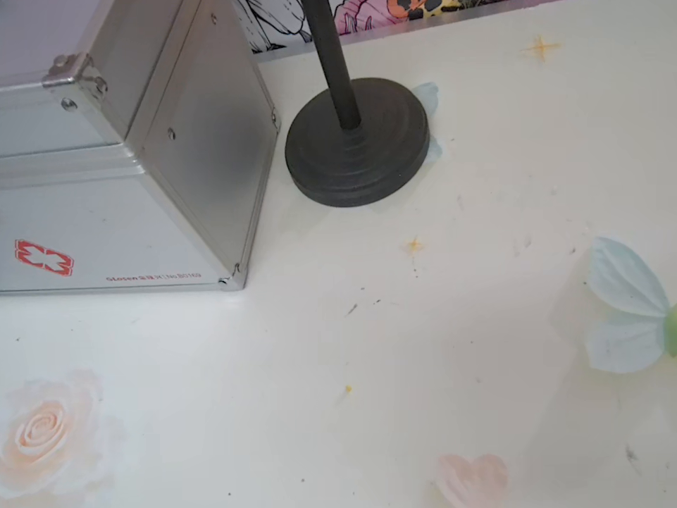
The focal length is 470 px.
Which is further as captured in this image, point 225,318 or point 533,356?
point 225,318

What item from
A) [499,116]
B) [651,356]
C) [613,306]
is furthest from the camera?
[499,116]

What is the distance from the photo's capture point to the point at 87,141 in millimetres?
242

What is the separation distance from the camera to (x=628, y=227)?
0.29m

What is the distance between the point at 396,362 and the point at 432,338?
0.03 metres

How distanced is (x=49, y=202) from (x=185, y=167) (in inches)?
3.07

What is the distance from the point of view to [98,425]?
0.31 meters

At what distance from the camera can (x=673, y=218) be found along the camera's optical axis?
282 mm

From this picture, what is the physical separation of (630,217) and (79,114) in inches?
12.13

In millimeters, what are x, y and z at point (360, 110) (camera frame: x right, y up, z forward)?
(18, 99, 374)

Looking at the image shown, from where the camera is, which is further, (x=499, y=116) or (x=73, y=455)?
(x=499, y=116)

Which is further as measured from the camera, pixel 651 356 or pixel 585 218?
pixel 585 218

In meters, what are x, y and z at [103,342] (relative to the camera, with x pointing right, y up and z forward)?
(-0.166, -0.061, 0.346)

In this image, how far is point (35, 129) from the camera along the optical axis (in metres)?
0.24

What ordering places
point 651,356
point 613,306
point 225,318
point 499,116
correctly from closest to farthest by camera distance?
point 651,356, point 613,306, point 225,318, point 499,116

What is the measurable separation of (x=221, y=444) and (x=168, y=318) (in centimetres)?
10.1

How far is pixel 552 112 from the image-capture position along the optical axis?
35.1 cm

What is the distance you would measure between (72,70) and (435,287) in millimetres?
212

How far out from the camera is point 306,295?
0.32m

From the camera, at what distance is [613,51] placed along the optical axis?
367mm

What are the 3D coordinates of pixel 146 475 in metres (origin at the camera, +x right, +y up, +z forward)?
(-0.115, -0.126, 0.283)

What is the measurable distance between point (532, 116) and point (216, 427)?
0.985 feet

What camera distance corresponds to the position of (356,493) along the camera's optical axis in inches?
9.67
